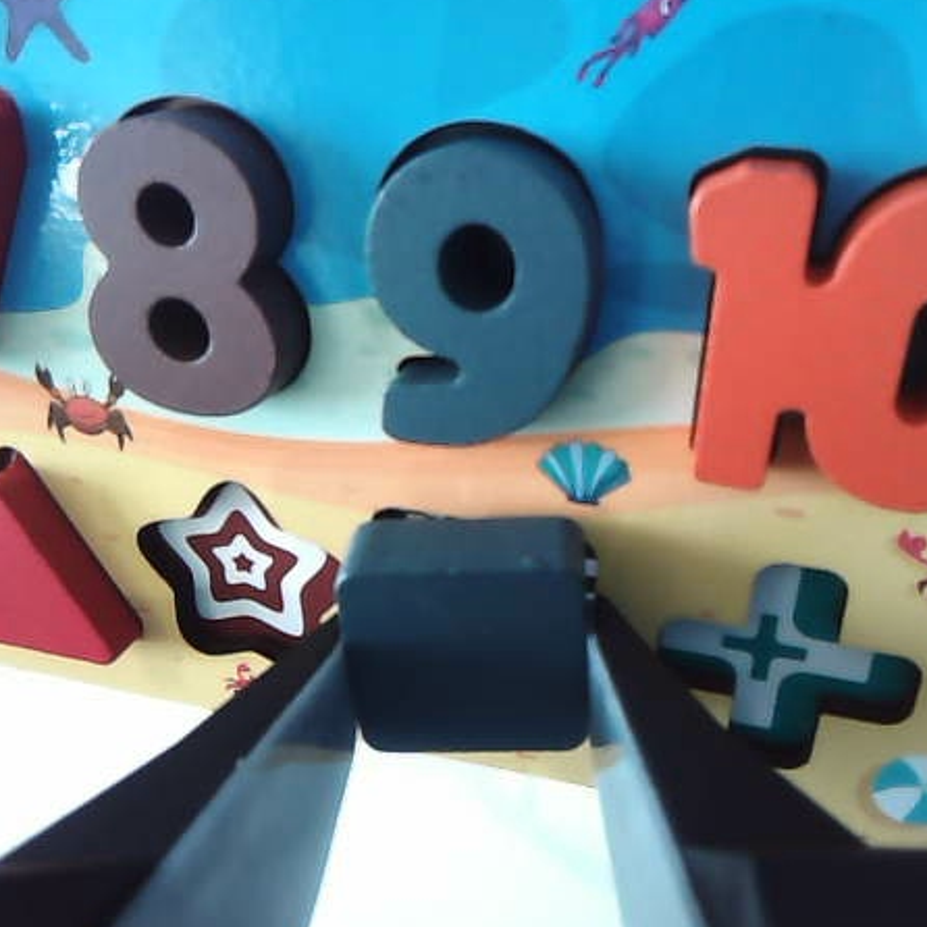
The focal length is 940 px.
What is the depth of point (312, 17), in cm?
12.2
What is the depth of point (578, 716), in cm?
11.8
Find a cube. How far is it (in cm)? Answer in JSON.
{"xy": [468, 630], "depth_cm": 11.3}
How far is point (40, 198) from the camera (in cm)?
14.2
